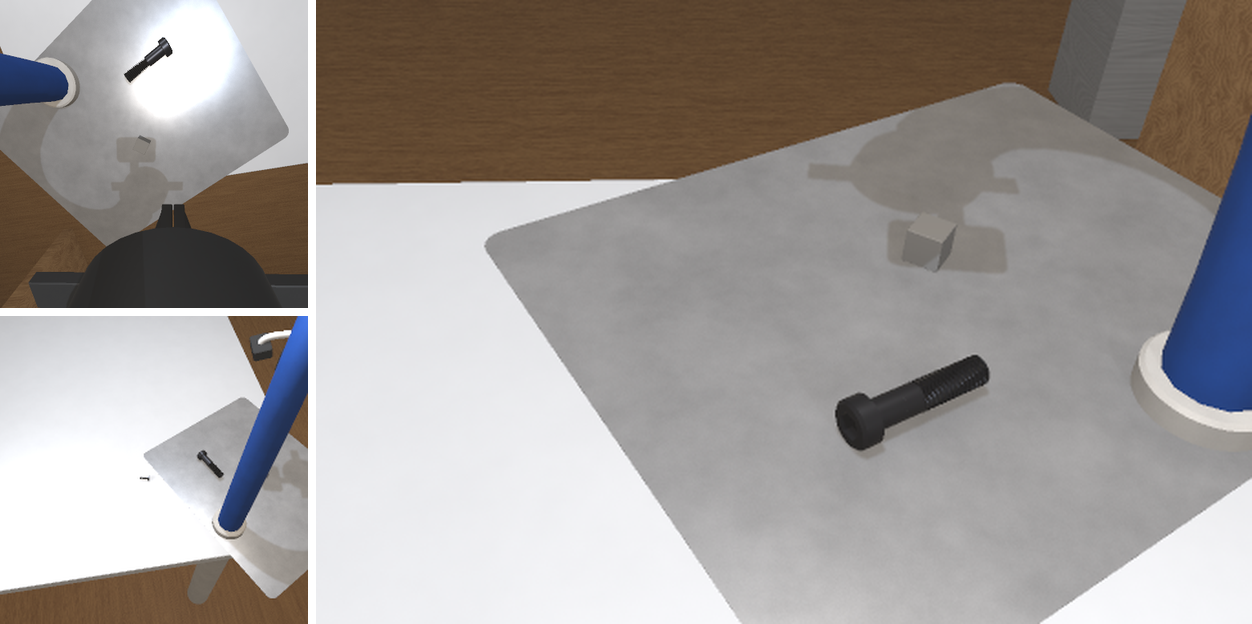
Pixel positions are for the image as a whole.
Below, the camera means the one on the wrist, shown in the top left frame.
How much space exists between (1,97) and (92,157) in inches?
8.37

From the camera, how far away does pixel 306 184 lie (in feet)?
3.64

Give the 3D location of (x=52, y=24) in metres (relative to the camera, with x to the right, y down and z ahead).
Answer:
(-0.184, -0.238, 0.345)

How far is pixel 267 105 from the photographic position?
1.149 feet

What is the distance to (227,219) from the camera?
1243mm

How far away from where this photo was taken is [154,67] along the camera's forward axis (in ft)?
1.15

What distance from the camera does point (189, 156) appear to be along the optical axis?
40.0 centimetres

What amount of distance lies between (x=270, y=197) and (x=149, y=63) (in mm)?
1249

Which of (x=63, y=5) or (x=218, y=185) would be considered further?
(x=218, y=185)

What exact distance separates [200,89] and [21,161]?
17.04 inches

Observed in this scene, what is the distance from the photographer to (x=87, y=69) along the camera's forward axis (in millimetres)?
363

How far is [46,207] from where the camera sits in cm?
133.6

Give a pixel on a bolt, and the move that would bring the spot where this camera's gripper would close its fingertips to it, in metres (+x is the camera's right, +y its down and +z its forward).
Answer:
(150, 59), offset (-0.020, -0.215, 0.185)

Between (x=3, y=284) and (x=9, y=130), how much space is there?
1.93 metres

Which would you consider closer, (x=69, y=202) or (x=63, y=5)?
(x=63, y=5)

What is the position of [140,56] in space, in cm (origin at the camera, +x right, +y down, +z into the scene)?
(-2.3, -18.7, 34.6)

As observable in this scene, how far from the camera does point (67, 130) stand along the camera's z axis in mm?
406
